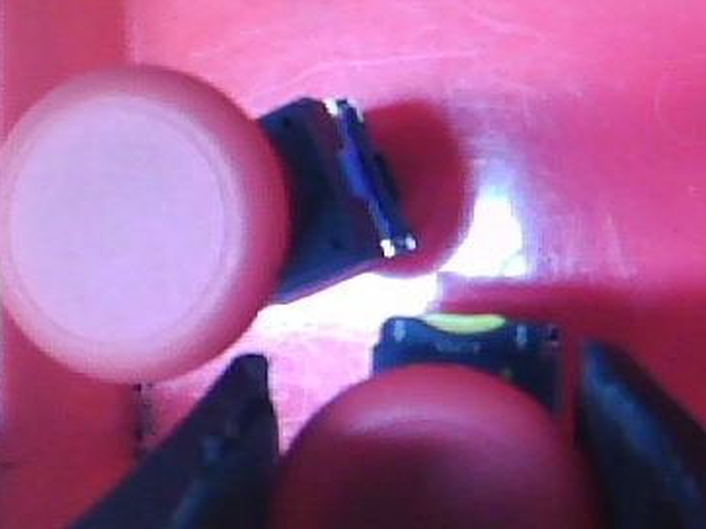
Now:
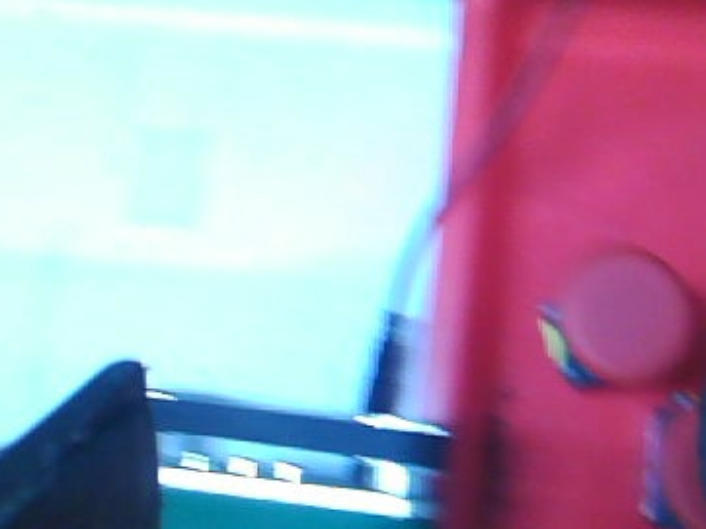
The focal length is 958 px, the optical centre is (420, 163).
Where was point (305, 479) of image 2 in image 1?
out of view
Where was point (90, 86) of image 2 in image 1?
out of view
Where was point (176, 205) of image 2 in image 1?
out of view
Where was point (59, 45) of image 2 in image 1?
out of view
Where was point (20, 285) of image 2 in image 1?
out of view
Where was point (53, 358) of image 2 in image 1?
out of view
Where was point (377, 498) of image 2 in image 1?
out of view
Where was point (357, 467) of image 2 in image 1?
out of view
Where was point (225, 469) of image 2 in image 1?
out of view
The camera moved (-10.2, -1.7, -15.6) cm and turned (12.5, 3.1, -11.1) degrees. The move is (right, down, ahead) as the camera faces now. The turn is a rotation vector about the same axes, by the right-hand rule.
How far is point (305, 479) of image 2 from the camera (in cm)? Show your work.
Same point in image 1: out of view, so can't triangulate
Depth: about 27.1 cm
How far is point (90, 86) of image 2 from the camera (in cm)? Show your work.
Same point in image 1: out of view, so can't triangulate
Depth: about 39.0 cm
